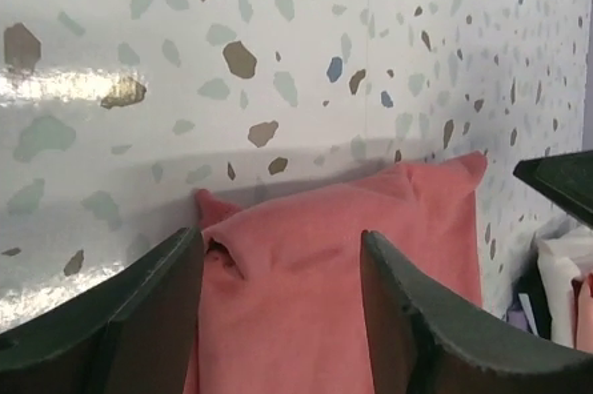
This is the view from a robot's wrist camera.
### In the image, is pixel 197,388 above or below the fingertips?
Below

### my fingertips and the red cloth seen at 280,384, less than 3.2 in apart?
No

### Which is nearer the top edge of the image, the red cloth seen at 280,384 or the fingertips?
The fingertips

